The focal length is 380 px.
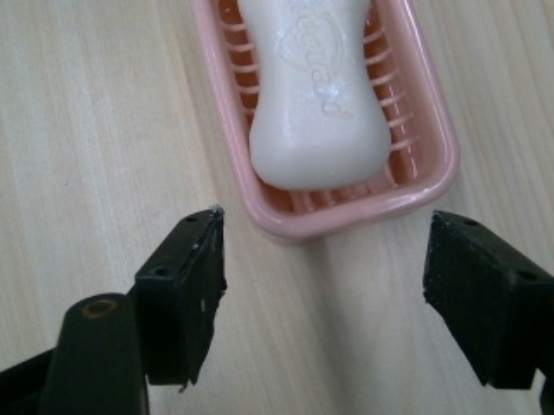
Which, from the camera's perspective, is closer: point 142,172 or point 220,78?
point 220,78

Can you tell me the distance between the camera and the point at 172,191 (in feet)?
0.562

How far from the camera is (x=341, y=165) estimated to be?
12.9 cm

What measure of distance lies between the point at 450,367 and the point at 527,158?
103mm

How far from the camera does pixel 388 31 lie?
0.155 m

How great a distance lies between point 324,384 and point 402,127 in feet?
0.376

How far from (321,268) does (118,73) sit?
131mm

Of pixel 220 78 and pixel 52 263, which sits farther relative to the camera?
pixel 52 263

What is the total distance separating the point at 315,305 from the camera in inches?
6.48

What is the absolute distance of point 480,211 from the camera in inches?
6.67

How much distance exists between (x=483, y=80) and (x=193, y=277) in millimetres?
172

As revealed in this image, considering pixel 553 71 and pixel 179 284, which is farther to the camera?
pixel 553 71

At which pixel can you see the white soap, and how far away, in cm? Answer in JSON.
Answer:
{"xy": [317, 104], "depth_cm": 12.7}

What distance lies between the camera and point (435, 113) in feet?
0.470

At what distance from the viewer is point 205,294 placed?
8.2cm

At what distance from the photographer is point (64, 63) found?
7.08 inches

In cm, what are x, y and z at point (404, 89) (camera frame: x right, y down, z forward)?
(5.3, -4.9, 15.4)

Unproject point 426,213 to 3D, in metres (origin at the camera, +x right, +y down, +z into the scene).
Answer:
(0.068, 0.003, 0.169)
